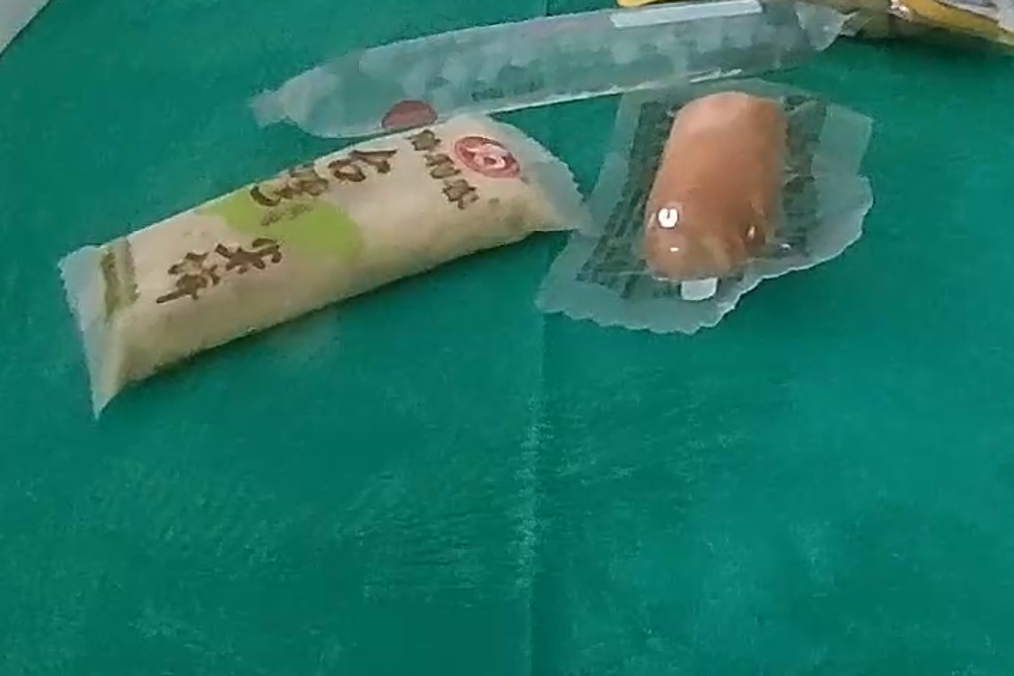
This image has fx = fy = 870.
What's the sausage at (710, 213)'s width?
24 mm, roughly.
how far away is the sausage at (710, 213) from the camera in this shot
Maybe 148 mm.
